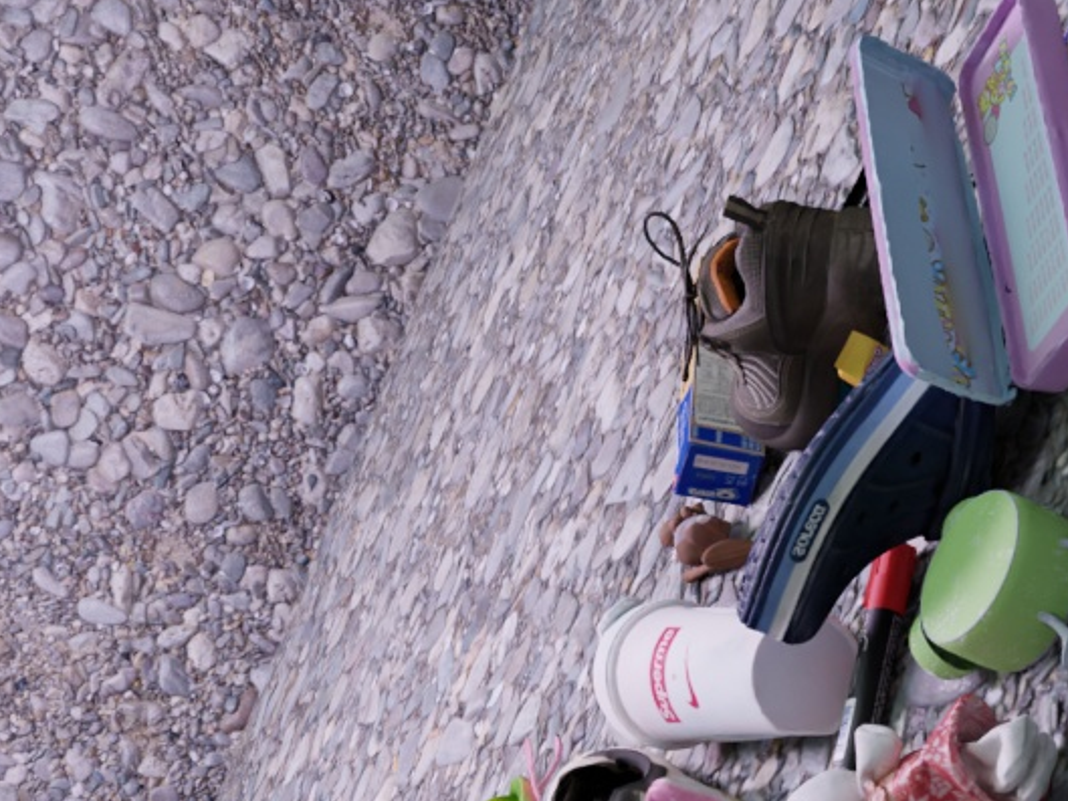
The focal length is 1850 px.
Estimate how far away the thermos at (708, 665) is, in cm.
109.8
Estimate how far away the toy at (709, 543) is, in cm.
127.2
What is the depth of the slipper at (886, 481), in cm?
95.3
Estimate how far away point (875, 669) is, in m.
0.983
